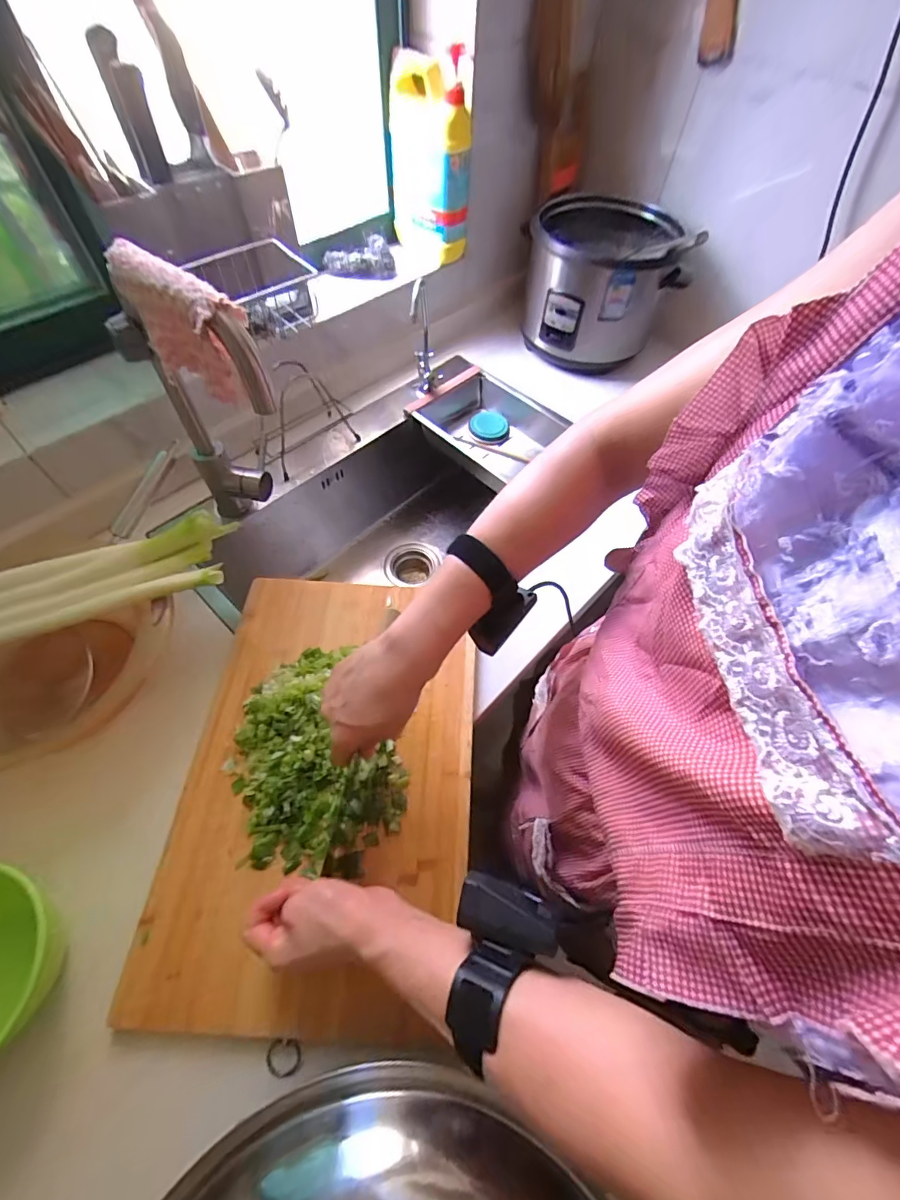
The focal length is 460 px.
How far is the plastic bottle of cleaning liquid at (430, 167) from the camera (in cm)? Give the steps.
Edges: (452, 44), (452, 263)
Real size ~ 36.0 cm
Size in the image = 263 - 44 = 219 px
Distance from the camera = focal length * real size / size in the image = 460 * 36.0 / 219 = 75.6 cm
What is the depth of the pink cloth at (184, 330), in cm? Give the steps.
Edges: (115, 239), (237, 400)
Real size ~ 18.2 cm
Size in the image = sqrt((237 - 115)**2 + (400 - 239)**2) = 202 px
Distance from the camera = focal length * real size / size in the image = 460 * 18.2 / 202 = 41.4 cm
